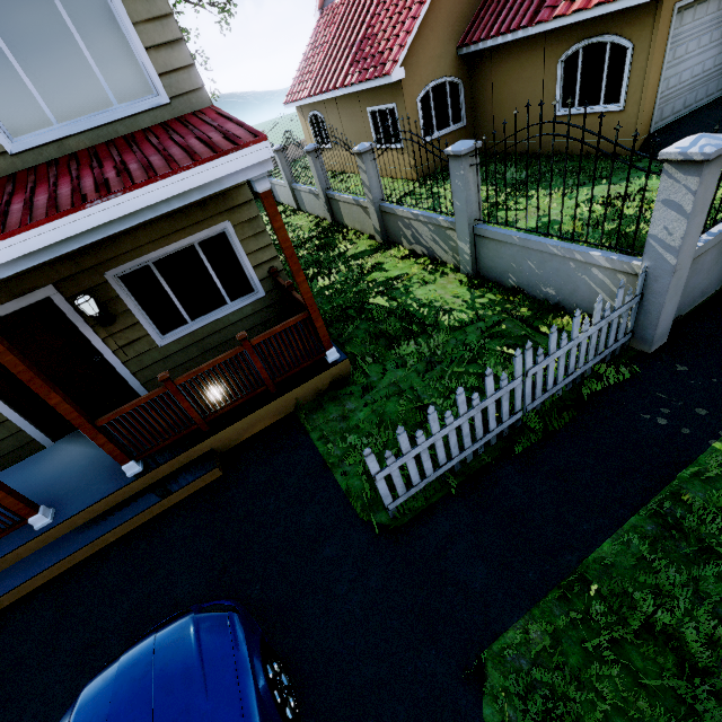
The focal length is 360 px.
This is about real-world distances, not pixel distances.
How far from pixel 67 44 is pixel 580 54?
38.3ft

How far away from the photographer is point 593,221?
755 cm

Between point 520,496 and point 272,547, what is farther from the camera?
point 272,547

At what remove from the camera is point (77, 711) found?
2680mm

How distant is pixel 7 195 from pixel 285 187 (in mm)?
12503

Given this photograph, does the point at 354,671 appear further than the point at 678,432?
No

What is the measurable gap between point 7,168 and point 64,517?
14.5 ft

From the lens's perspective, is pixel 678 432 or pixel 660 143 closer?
pixel 678 432

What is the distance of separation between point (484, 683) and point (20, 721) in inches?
172

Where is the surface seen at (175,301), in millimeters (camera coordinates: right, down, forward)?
(-3086, -985, 6004)

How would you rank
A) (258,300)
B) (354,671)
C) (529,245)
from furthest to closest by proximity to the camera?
(258,300)
(529,245)
(354,671)

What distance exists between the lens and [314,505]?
436 cm

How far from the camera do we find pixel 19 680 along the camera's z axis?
3717mm

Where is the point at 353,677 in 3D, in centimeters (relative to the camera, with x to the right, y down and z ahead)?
(-6, 269, 306)

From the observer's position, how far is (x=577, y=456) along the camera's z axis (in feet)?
13.1

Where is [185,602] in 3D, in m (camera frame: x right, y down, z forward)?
(-1.89, 2.61, 3.89)

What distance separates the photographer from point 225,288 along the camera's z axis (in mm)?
6316

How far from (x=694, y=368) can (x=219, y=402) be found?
256 inches

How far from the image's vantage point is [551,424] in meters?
4.39

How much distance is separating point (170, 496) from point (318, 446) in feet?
6.75

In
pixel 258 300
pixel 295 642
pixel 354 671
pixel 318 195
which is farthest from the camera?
pixel 318 195

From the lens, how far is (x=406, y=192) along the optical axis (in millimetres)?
12719

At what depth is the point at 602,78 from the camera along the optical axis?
31.2 ft
